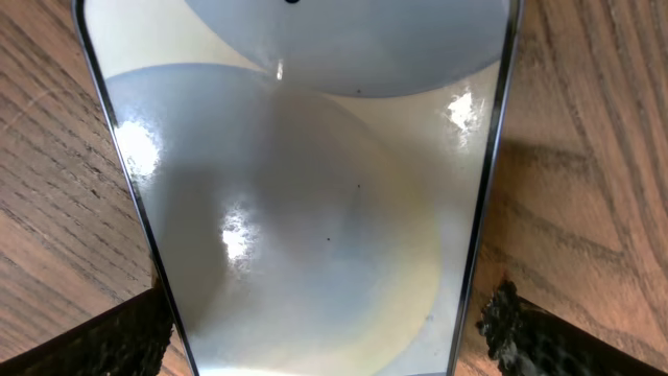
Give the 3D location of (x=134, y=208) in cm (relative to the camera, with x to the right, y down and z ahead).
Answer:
(-4.9, 0.5, 8.2)

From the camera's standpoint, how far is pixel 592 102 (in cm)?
7.1

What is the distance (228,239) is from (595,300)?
0.337ft

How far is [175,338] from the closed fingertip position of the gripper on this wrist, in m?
0.049

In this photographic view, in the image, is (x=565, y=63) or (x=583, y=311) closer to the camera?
(x=565, y=63)

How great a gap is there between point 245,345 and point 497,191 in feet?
0.253

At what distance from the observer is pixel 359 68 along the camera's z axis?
0.063 meters

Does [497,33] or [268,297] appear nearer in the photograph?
[497,33]

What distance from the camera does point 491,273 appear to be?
0.091m

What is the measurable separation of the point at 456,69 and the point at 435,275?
48mm

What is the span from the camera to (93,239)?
86 millimetres

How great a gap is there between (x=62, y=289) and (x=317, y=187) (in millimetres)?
80

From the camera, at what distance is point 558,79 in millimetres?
69

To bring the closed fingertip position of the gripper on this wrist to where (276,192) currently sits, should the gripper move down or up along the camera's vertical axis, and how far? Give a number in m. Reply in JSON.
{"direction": "up", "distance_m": 0.033}

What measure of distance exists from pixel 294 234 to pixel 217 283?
2.5 cm

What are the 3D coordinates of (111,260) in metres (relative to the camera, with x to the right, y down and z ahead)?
(-0.059, 0.019, 0.089)

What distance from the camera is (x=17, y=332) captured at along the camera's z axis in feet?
0.330

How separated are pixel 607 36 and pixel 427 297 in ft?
0.223

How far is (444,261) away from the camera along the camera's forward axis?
83 mm

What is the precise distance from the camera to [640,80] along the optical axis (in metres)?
0.070

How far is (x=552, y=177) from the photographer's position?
0.258ft

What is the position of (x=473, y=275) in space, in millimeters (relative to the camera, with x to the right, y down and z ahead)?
(37, 23, 90)

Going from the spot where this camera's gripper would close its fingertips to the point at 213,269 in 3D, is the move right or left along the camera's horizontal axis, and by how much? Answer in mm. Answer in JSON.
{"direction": "left", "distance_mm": 29}

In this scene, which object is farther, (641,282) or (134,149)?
(641,282)

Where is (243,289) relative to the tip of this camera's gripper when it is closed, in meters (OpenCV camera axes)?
(-0.022, -0.008, -0.010)
